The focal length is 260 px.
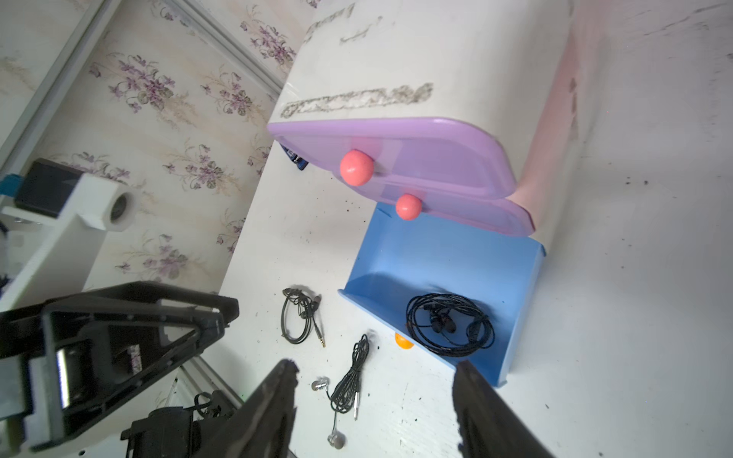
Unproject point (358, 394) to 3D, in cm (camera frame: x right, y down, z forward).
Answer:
(-1.3, 20.0, 33.1)

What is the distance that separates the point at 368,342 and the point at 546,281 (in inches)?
8.49

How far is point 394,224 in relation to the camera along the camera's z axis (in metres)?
0.371

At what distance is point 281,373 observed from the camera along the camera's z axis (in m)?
0.086

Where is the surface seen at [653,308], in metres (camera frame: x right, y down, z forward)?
(0.229, 0.060, 0.206)

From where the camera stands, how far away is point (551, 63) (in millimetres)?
128

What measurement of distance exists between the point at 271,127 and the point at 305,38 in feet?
0.258

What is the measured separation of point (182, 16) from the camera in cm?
62.0

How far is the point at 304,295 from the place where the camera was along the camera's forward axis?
0.442 meters

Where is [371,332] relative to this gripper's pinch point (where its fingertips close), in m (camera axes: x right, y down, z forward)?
(0.003, 0.082, 0.257)

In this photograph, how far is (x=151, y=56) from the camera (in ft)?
1.917

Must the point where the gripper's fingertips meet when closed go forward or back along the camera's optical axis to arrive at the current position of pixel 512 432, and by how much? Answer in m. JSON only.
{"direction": "back", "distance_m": 0.033}

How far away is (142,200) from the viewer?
1.931ft

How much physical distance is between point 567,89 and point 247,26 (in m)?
0.760

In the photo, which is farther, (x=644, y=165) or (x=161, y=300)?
(x=644, y=165)

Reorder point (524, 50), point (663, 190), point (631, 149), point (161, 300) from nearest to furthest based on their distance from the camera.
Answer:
point (524, 50) < point (161, 300) < point (663, 190) < point (631, 149)

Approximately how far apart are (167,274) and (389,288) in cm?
59.3

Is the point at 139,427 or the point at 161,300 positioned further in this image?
the point at 139,427

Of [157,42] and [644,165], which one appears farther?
[157,42]

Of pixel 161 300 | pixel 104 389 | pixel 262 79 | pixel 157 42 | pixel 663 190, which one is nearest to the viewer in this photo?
pixel 104 389

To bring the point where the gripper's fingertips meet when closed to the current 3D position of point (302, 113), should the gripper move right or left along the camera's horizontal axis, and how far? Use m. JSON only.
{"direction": "left", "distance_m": 0.046}

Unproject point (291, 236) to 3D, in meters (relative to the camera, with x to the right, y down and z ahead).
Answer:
(-0.163, 0.016, 0.541)

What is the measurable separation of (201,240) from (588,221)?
786mm

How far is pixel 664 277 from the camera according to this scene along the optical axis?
0.208m

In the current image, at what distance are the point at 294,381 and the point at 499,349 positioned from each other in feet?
0.749

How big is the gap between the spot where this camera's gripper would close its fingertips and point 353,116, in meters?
0.117

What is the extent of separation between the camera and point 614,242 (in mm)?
233
